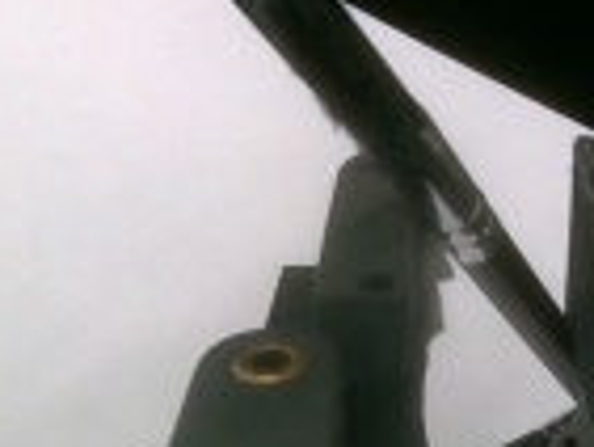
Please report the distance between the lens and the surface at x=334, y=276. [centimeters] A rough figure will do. From the viewpoint of this photo, the surface at x=334, y=276 is 8cm away.
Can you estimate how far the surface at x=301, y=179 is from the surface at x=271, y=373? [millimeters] The surface at x=271, y=373 and the surface at x=301, y=179 are 325mm apart.
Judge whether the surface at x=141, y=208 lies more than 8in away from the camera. yes
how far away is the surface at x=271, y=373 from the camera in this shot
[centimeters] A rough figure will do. The range from the camera to the surface at x=271, y=373 is 7cm.
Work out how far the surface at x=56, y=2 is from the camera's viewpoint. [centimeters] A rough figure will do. Measured from the camera, the surface at x=56, y=2 is 47cm away.
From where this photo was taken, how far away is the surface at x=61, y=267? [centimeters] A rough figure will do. The surface at x=61, y=267 appears at a camera distance of 31cm.
